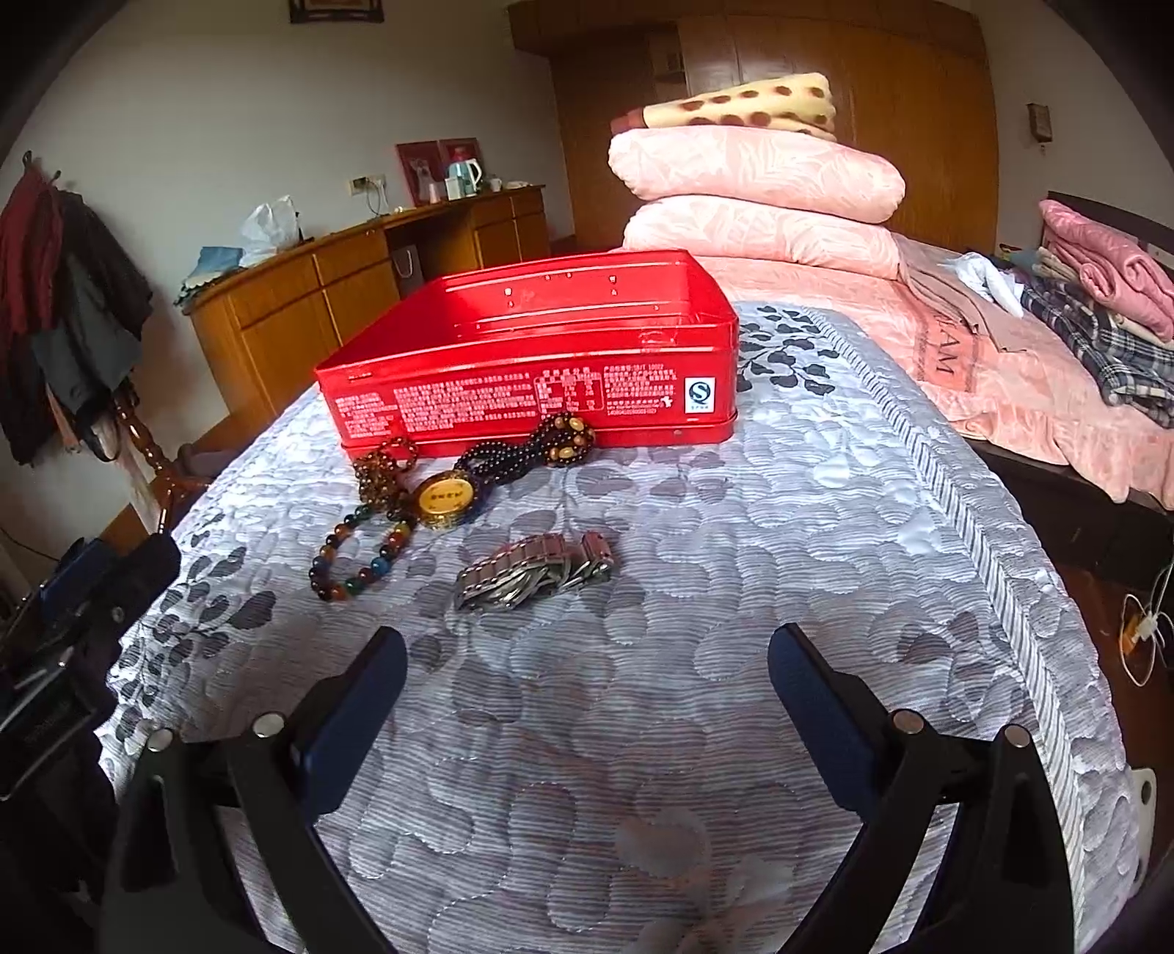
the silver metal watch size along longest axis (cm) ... 6.4
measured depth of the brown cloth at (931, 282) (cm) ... 62.8
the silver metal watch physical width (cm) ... 2.2
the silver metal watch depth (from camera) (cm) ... 16.6
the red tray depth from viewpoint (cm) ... 20.5
